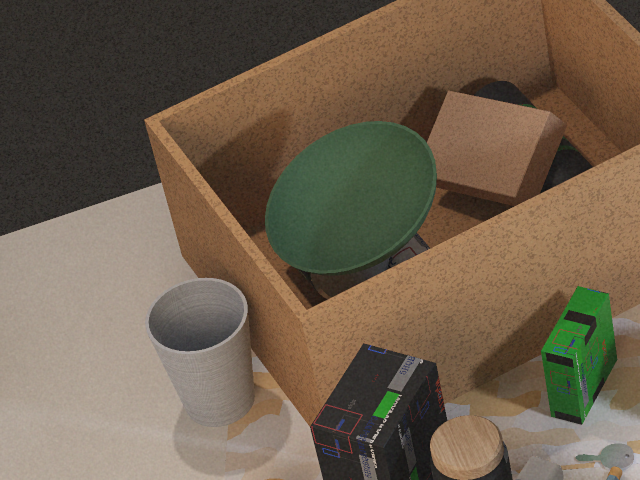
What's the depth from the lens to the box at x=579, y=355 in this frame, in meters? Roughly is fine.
2.3
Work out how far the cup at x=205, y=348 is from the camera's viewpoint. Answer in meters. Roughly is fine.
2.4
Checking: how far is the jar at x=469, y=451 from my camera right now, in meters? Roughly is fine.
2.1
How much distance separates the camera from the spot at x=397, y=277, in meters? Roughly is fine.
2.3
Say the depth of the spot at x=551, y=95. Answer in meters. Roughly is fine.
2.6
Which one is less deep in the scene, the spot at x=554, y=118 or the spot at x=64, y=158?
spot at x=554, y=118
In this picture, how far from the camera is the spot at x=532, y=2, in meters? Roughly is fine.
2.6
